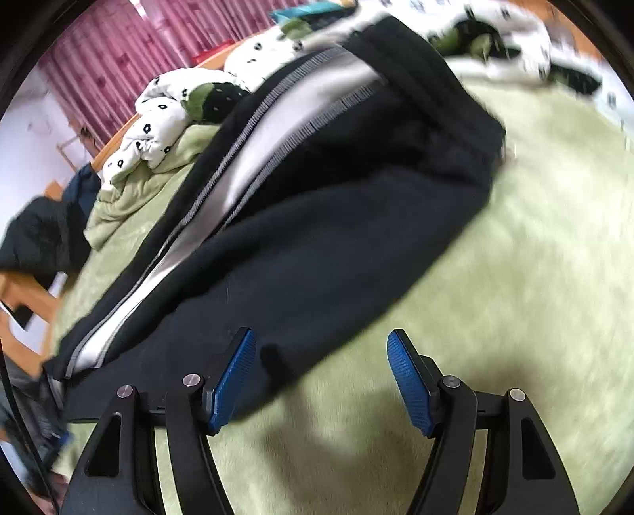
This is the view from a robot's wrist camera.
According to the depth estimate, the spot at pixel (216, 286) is 0.177 m from the camera.
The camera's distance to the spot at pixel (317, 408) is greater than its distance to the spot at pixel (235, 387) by 0.042 m.
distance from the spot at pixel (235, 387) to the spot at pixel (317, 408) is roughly 0.062 m
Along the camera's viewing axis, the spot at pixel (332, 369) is 0.134 m out.
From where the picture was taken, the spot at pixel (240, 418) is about 0.133 m away.
